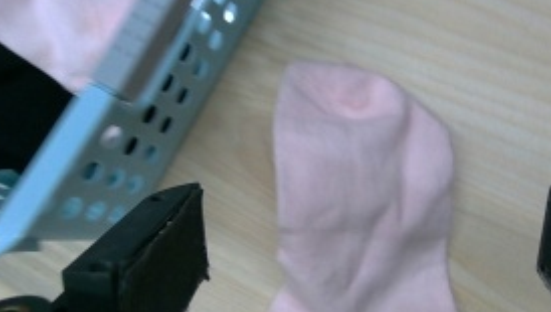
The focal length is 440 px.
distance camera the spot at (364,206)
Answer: 19.9 centimetres
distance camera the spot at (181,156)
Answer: 22.3 centimetres
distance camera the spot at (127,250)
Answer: 7.0 centimetres
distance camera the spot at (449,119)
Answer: 19.9 centimetres
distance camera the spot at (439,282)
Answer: 18.3 centimetres
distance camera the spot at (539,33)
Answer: 19.8 centimetres
